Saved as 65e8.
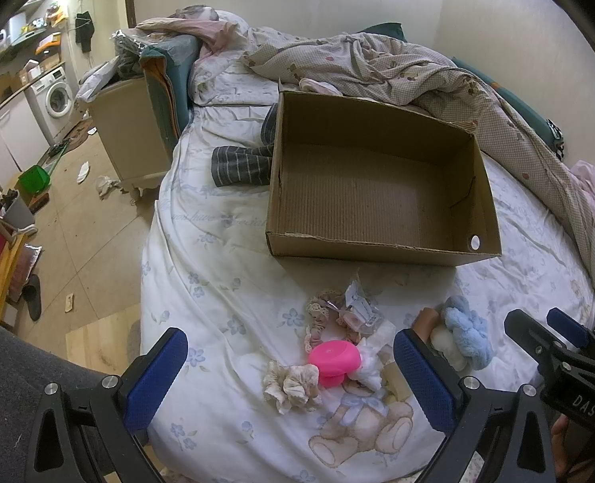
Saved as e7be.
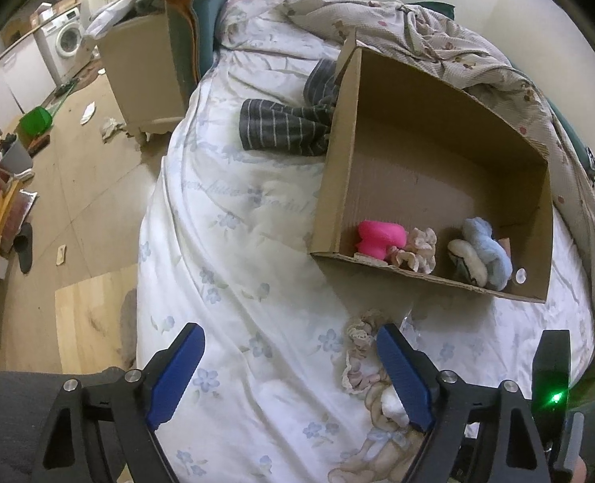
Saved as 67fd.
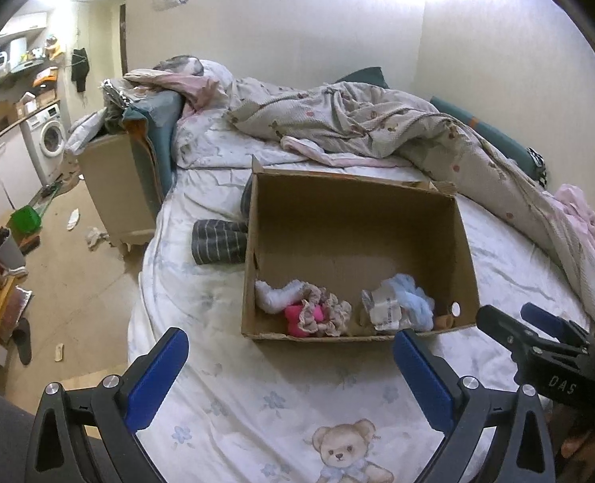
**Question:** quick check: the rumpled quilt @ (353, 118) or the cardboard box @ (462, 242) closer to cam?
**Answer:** cardboard box

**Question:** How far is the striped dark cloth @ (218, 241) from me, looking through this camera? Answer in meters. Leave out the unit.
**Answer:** 0.375

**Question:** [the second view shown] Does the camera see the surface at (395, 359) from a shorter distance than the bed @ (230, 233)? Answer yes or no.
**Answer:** yes

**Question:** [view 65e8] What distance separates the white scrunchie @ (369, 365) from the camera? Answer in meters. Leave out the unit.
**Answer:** 0.207

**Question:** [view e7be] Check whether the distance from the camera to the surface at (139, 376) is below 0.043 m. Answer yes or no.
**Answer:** no

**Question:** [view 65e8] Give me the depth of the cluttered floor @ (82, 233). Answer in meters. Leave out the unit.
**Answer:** 0.856

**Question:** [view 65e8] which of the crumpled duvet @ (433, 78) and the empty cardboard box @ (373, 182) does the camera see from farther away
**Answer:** crumpled duvet

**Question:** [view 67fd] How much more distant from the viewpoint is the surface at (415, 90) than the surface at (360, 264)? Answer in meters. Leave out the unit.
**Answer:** 1.200

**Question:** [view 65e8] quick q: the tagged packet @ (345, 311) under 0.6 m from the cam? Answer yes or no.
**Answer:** yes

